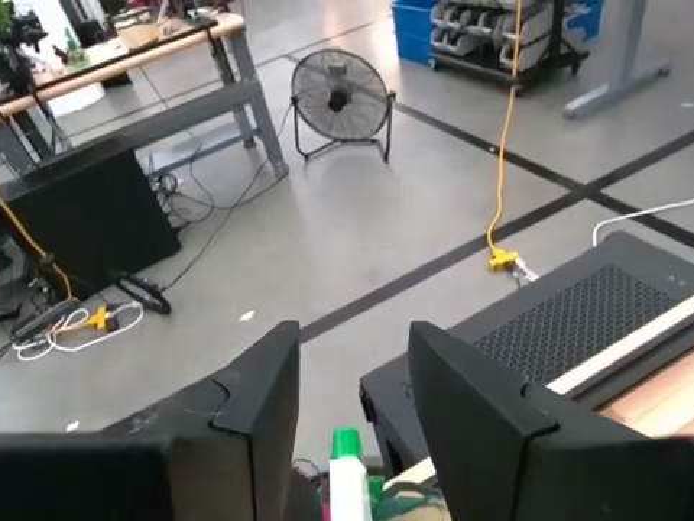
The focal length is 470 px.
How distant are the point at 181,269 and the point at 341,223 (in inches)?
31.41

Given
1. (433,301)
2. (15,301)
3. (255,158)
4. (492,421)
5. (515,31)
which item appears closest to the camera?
(492,421)

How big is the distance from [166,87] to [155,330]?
8.484ft

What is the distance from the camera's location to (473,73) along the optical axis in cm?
319.6

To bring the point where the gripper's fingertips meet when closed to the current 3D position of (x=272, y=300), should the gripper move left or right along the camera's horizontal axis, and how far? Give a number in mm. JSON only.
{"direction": "left", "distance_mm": 311}

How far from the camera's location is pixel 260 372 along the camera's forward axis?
7.7 cm

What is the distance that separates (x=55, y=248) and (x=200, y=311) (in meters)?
0.682

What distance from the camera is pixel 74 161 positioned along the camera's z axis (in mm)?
1932

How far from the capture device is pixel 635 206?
1.929 meters

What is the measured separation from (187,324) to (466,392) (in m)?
1.950

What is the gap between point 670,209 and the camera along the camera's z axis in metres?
1.874

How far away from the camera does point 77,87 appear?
2.028 metres

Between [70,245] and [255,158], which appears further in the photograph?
[255,158]

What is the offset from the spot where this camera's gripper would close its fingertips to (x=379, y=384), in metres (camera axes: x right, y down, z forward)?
(0.042, 0.153, 0.550)

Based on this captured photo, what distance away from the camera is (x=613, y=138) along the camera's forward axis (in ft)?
7.667

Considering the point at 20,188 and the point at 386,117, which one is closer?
the point at 20,188

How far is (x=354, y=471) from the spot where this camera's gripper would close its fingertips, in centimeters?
13.7

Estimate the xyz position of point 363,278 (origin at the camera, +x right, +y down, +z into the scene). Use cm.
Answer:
(6.3, 7.3, 190.5)

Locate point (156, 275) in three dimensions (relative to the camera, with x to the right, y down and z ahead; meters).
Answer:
(-0.919, 0.073, 2.196)

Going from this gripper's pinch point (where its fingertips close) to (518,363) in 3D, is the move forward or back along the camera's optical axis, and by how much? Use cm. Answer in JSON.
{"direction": "forward", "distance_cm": 53.2}

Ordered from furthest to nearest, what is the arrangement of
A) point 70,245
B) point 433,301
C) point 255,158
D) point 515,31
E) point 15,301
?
point 255,158
point 515,31
point 15,301
point 70,245
point 433,301

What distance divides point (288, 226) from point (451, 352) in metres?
2.245

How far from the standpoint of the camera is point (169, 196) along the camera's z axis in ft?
8.566

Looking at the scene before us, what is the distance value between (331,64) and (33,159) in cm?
157.7

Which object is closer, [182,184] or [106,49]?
[106,49]

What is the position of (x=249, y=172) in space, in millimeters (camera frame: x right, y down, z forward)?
(-599, -532, 2825)

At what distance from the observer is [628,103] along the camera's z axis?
256.4 cm
